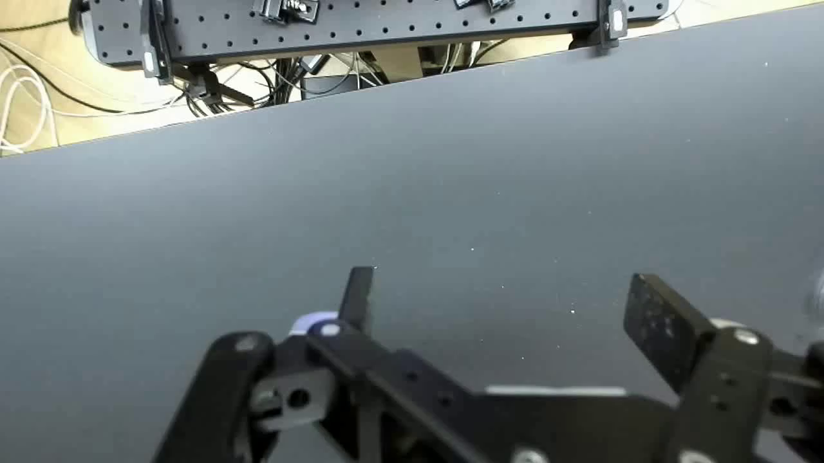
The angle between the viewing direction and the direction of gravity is 9°.
